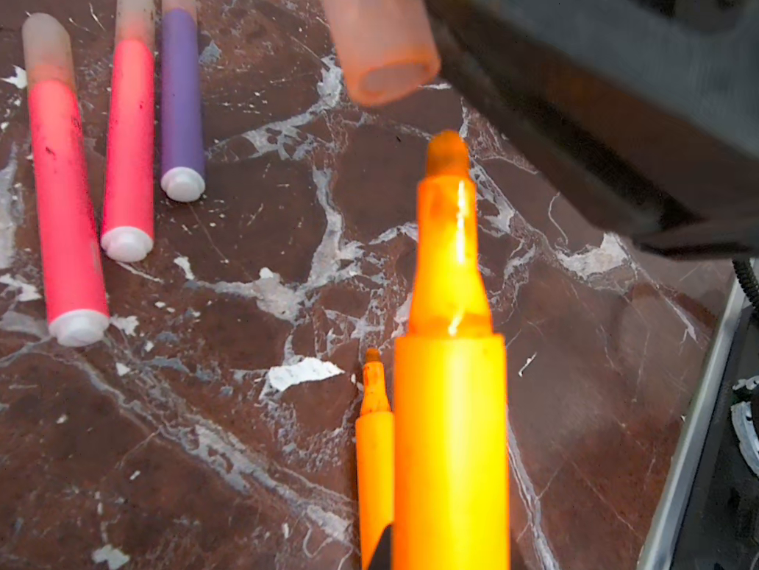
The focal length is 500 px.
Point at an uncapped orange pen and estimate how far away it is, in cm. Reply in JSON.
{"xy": [451, 428], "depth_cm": 6.3}
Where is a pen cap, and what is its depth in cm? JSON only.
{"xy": [381, 38], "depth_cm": 7.6}
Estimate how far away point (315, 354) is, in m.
0.19
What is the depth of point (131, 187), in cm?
18.1
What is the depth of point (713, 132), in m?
0.06
